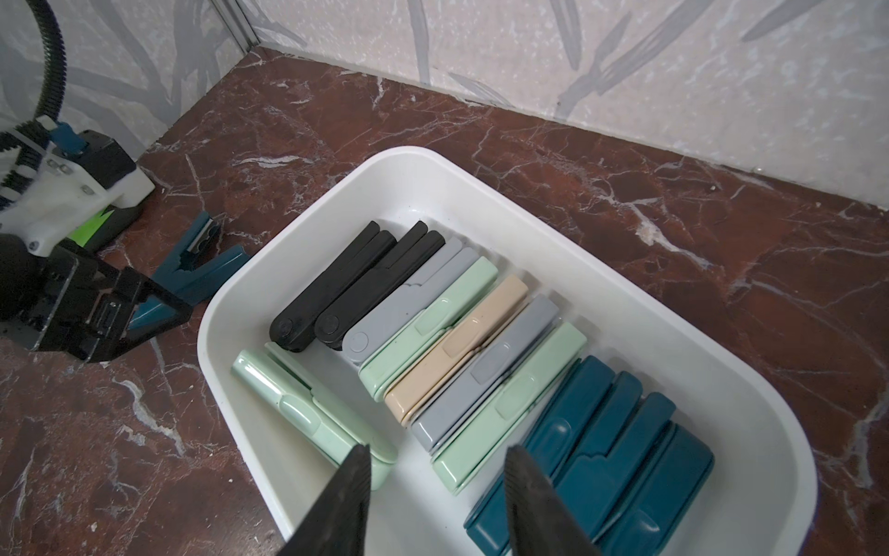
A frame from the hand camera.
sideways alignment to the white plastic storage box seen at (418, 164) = 2 centimetres to the left
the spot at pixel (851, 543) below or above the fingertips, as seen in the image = below
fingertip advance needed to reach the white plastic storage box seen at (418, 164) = 25 centimetres
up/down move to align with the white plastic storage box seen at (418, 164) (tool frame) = 5 centimetres up
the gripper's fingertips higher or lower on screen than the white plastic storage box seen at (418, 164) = lower
